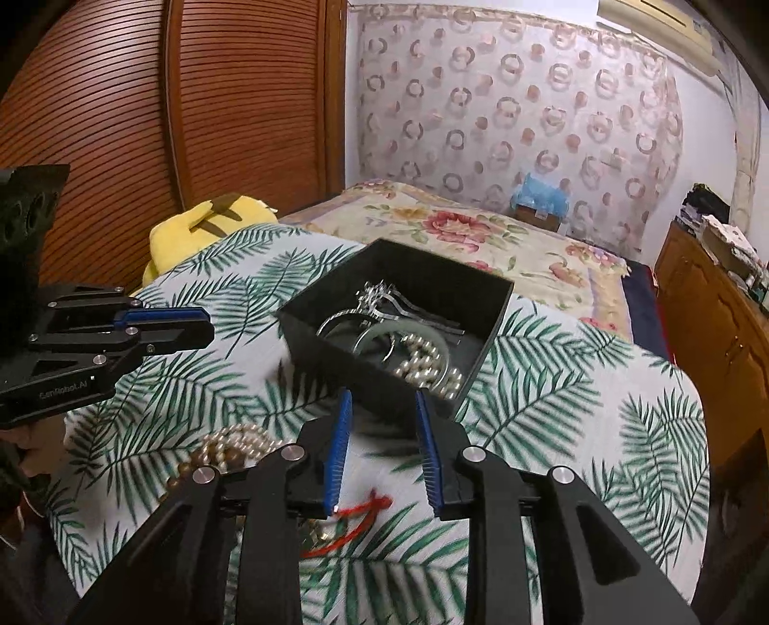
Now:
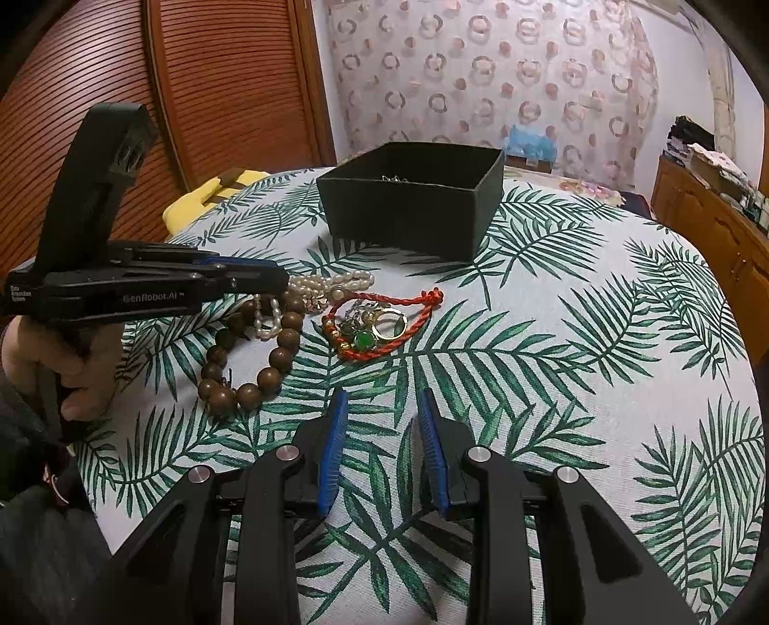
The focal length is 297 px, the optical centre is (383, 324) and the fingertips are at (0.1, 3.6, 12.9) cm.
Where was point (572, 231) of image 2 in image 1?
[566, 392]
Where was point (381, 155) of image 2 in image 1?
[366, 261]
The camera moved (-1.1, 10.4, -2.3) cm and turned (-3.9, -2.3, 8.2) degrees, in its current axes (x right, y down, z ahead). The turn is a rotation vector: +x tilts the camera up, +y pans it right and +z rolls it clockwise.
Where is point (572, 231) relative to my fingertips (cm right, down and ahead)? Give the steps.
In image 1: (566, 392)
Lens distortion: too large to triangulate
Estimated depth ≈ 22.1 cm
Right of the camera ≈ 17.2 cm
Down from the camera ≈ -8.4 cm
Offset = (right, down, depth) - fingertips = (17.2, -8.4, 22.1) - (0.1, 3.6, 12.9) = (17.1, -12.0, 9.2) cm
Between the fingers? no
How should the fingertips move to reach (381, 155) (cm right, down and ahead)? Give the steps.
In image 1: (366, 261)
Lens distortion: too large to triangulate
Estimated depth ≈ 27.3 cm
Right of the camera ≈ -0.2 cm
Down from the camera ≈ -17.6 cm
Offset = (right, down, depth) - fingertips = (-0.2, -17.6, 27.3) - (0.1, 3.6, 12.9) = (-0.3, -21.2, 14.4) cm
Between the fingers? no
